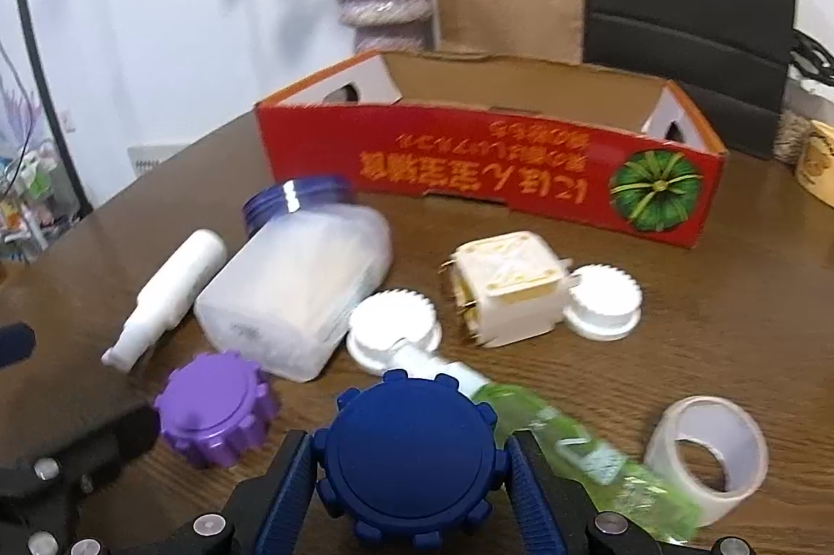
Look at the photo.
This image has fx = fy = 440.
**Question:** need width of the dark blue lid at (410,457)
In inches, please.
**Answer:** 2.0 in

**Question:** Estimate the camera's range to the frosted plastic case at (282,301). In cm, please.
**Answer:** 17.8 cm

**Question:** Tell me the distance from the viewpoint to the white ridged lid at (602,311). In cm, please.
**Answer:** 19.1 cm

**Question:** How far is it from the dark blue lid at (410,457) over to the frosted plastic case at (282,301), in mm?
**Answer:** 97 mm

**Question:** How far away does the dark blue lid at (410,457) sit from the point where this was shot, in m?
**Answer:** 0.110 m

